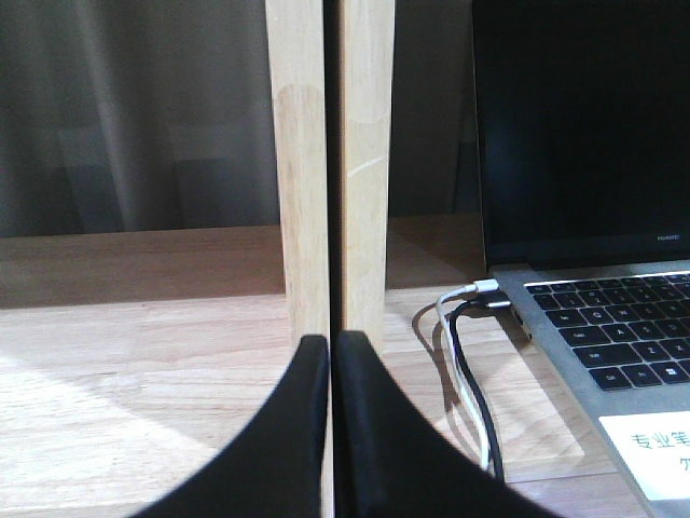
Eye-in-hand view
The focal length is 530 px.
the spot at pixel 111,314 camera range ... 40.2cm
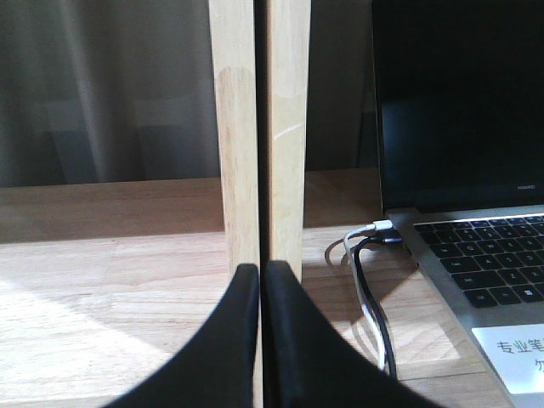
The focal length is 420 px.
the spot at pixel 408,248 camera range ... 37.3cm
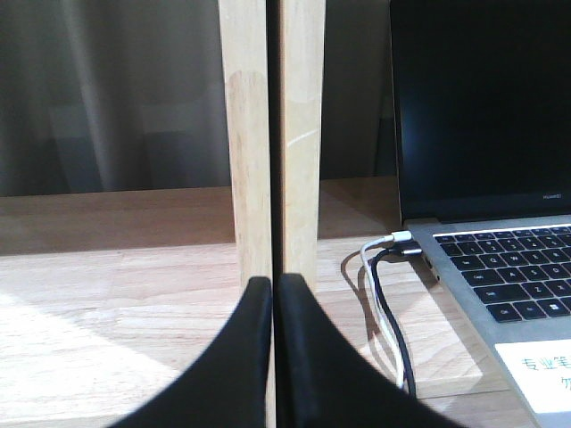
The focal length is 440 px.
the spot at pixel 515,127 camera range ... 43.3cm
